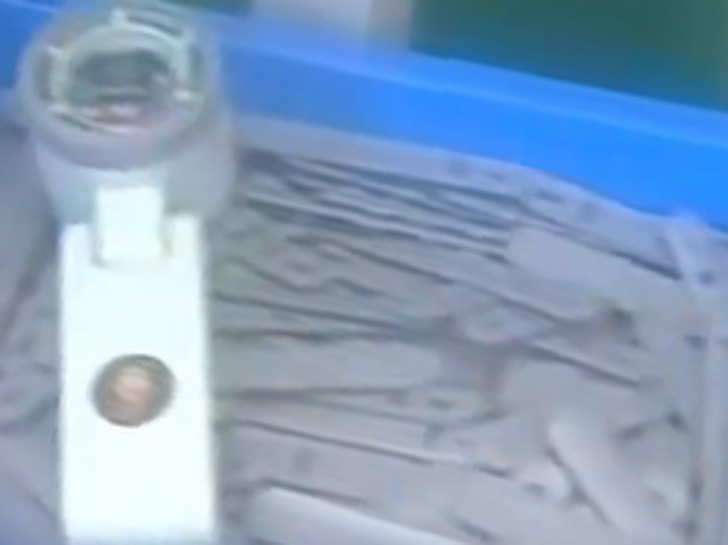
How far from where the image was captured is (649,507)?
0.458 meters

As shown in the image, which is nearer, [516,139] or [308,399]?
[308,399]

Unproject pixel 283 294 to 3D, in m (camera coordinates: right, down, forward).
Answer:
(-0.024, 0.007, 0.503)

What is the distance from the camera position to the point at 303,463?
0.470 m

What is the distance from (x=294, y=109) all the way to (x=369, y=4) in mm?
43

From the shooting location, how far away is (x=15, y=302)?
504 mm

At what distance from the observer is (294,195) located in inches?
20.70

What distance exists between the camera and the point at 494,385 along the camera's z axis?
47.9cm

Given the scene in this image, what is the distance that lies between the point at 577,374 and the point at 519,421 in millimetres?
34

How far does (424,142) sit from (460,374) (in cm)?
8.6

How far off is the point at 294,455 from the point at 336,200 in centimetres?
9.1

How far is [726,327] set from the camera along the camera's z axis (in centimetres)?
50.1

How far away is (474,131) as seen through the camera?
53.4 cm

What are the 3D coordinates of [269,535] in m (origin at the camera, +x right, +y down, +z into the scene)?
(-0.025, 0.069, 0.447)

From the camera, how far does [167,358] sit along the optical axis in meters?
0.450

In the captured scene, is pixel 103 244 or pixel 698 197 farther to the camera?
pixel 698 197

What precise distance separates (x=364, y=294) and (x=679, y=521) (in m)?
0.114

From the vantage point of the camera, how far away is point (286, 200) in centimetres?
52.4

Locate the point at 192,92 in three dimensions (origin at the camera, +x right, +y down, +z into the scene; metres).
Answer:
(-0.049, -0.051, 0.490)
